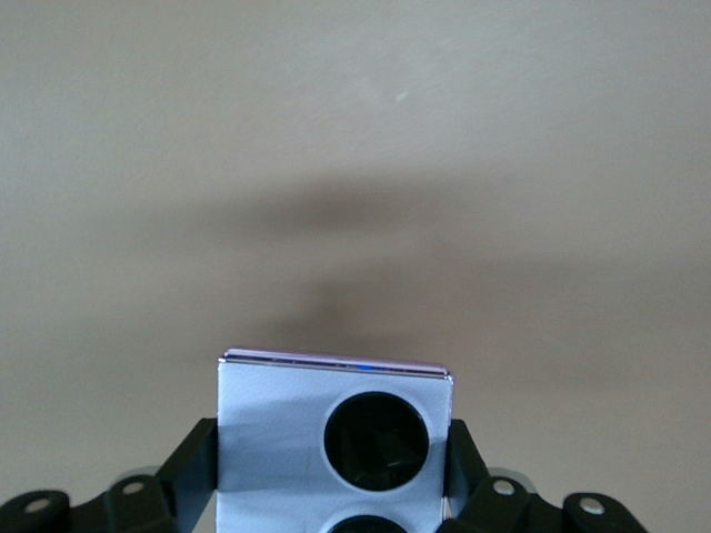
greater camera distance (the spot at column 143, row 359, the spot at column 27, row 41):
The spot at column 143, row 359
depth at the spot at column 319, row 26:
22.2 centimetres
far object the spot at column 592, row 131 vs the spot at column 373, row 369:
The spot at column 592, row 131
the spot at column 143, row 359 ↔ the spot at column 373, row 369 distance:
21.4 centimetres
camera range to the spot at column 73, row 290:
27.1 centimetres
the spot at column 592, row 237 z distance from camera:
24.9 centimetres
